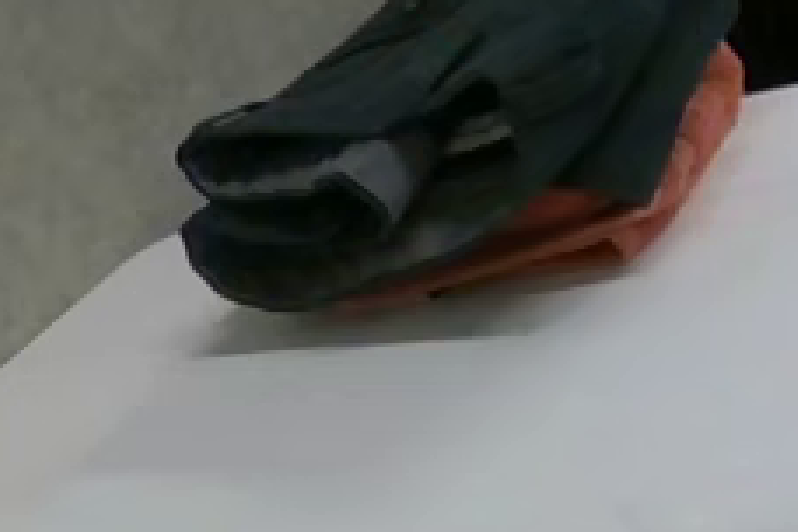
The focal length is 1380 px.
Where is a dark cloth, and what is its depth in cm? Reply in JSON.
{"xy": [533, 64], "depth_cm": 53.5}
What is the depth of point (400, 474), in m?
0.514
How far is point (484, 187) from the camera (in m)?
0.563
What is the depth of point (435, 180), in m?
0.577
